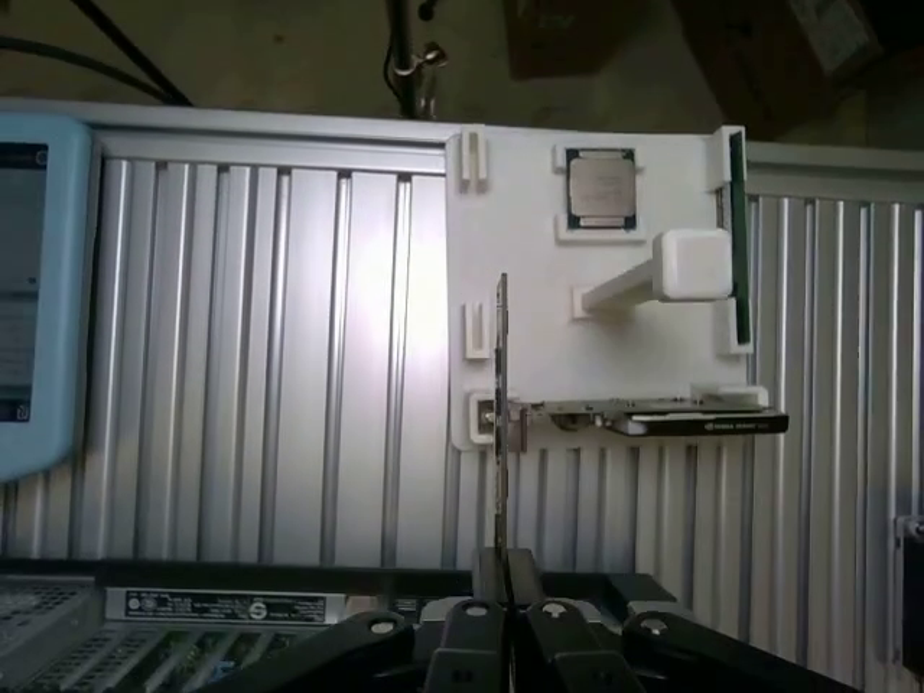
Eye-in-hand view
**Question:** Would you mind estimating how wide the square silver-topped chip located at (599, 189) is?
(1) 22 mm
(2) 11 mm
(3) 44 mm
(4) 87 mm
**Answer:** (3)

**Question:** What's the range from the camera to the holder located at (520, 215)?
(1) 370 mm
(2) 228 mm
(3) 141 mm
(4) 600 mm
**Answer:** (1)

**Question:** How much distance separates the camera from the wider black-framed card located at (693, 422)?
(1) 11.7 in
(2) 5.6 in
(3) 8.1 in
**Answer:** (1)

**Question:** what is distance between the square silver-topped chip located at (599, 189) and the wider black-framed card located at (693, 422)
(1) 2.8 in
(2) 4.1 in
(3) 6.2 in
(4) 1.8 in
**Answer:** (3)

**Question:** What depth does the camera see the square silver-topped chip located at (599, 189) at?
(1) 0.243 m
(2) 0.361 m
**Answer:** (2)

